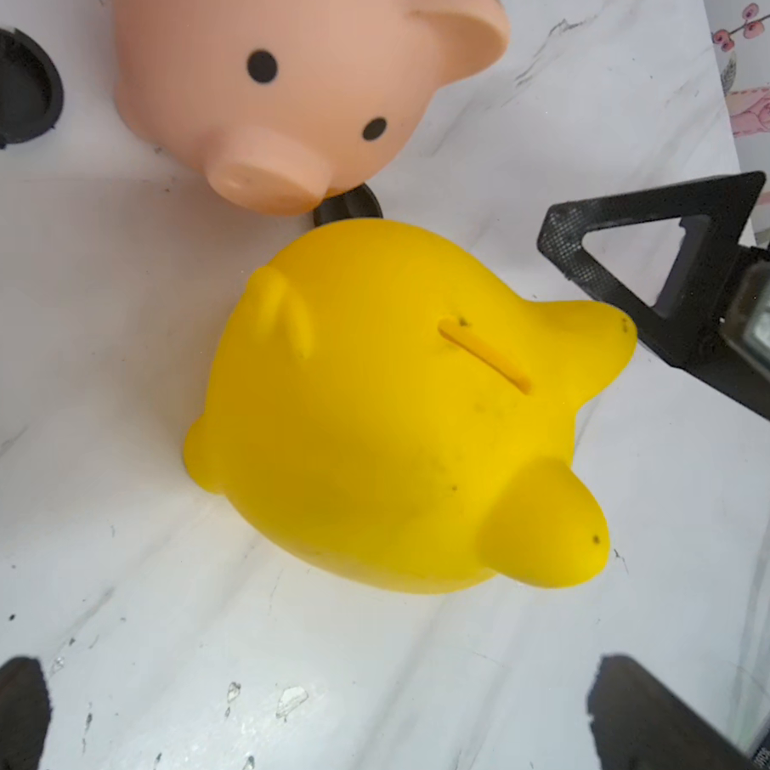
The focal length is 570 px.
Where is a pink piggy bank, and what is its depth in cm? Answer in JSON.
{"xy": [298, 22], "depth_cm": 13.7}
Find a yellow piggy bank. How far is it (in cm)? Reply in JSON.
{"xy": [400, 390], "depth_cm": 12.4}
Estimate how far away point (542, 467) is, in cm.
13.1
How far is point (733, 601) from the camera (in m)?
0.422
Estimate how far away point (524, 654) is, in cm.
28.2
